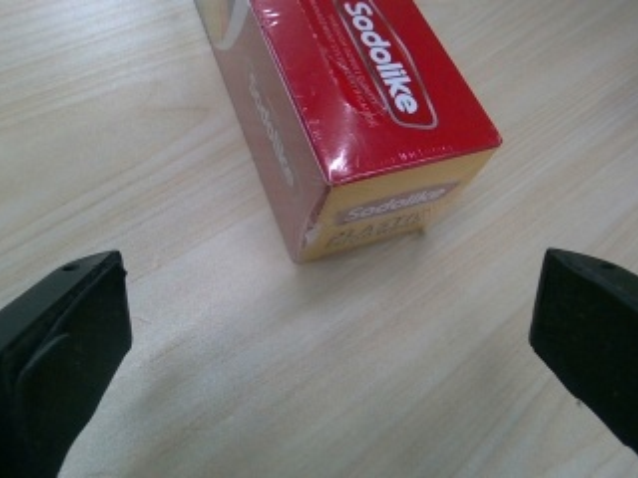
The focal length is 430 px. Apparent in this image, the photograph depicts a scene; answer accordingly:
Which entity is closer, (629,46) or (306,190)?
(306,190)

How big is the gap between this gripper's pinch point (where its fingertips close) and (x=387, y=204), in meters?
0.030

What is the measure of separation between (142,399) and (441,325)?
0.098m

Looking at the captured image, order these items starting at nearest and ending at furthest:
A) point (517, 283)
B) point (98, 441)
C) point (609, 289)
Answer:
point (609, 289), point (98, 441), point (517, 283)

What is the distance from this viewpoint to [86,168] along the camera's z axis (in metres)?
0.146

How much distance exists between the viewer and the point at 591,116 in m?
0.207

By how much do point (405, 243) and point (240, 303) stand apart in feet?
0.208

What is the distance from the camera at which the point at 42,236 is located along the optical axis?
0.438 ft

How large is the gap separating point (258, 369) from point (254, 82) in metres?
0.091

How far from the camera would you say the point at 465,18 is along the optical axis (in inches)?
8.63

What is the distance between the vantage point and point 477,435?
138 millimetres

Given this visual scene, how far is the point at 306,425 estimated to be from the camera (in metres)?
0.128

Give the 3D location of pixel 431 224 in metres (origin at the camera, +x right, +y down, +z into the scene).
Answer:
(0.042, -0.006, 0.165)

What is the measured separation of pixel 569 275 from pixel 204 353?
0.098 metres

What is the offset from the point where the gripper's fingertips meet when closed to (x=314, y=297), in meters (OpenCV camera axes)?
(-0.003, 0.012, 0.030)

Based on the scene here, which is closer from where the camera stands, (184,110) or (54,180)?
(54,180)

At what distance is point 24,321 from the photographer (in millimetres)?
60

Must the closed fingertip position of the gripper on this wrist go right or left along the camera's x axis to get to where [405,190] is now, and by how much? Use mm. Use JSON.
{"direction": "right", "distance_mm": 23}

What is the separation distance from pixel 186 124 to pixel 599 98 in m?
0.191

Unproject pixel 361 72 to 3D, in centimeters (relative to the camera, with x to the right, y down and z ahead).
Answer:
(1.2, -4.6, 12.2)

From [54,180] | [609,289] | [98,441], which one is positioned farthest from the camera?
[54,180]

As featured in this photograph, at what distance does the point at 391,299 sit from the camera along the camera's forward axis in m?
0.150

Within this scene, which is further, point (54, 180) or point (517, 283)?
point (517, 283)

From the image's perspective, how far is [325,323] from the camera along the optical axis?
0.142 metres

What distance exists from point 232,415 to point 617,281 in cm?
10.0

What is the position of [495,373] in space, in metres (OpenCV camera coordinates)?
(0.058, 0.045, 0.147)

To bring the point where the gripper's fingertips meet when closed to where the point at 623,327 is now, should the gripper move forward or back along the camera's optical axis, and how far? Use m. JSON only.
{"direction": "back", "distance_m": 0.040}
